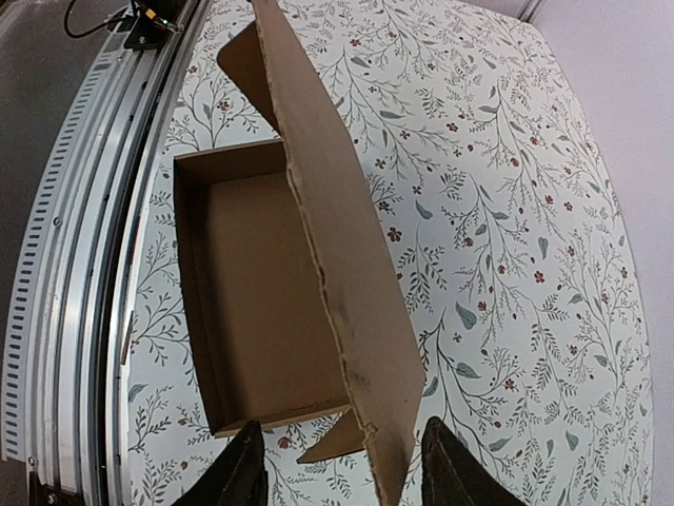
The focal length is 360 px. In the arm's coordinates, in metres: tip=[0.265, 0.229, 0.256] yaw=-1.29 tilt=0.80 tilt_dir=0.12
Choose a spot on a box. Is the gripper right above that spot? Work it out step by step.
Box: pixel (298, 322)
Where the gripper would land: (300, 396)
Error right in the image ≈ -0.002 m
Error up in the image ≈ 0.072 m
Image right, in the arm's axes = (cos(yaw), sin(yaw)) = (cos(-1.29), sin(-1.29)) = (0.277, -0.961)
Image up, in the arm's axes = (-sin(yaw), cos(yaw)) = (0.961, 0.277)
Move = error right * image right + error up * image up = -0.002 * (0.277, -0.961) + 0.072 * (0.961, 0.277) = (0.069, 0.022) m
Goal = tip + move = (0.265, 0.229) + (0.069, 0.022) = (0.334, 0.251) m
Length of the move = sqrt(0.069^2 + 0.022^2) = 0.072 m
Lined up (within 0.02 m)? 0.072 >= 0.02, so no
